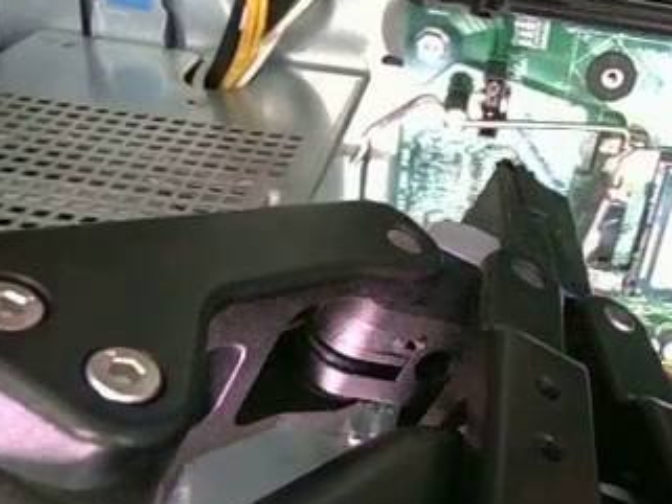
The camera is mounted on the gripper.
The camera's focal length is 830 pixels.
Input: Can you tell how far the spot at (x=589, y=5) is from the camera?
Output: Roughly 180mm
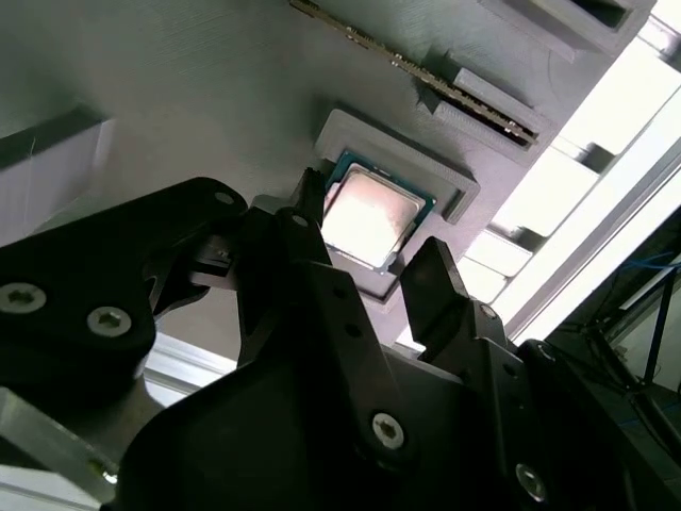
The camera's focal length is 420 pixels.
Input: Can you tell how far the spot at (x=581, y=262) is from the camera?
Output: Roughly 184mm
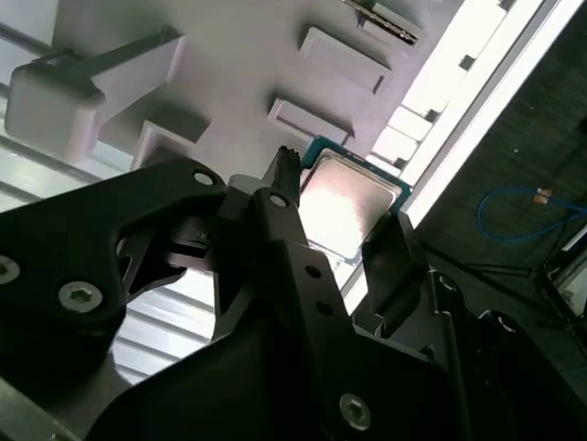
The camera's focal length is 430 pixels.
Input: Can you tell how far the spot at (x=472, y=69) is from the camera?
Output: Roughly 279mm
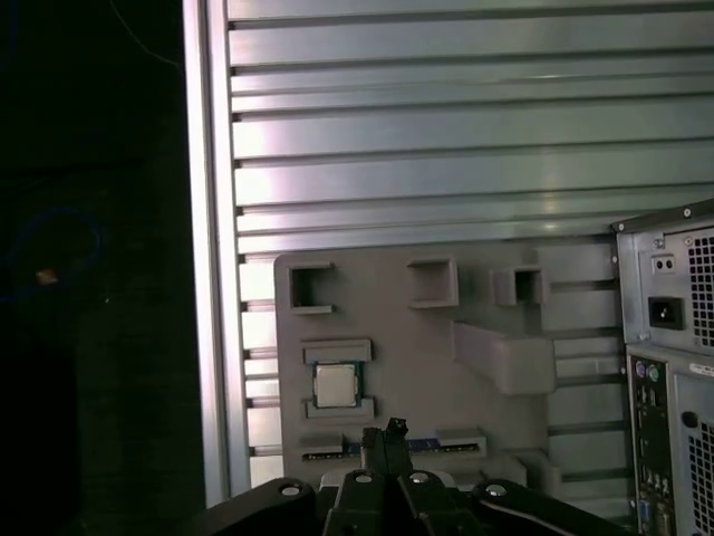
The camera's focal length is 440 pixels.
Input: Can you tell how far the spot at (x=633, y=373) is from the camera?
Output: Roughly 356mm
